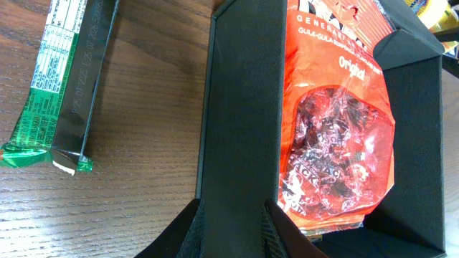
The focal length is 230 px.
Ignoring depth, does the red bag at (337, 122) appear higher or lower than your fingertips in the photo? The red bag at (337, 122) is higher in the photo.
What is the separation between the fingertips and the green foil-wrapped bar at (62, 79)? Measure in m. The gap is 0.105 m.
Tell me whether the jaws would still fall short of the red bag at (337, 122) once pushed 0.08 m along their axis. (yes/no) No.
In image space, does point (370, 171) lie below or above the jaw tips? In the photo, point (370, 171) is above the jaw tips.
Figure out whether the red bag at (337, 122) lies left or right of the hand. Right, judging by the image.
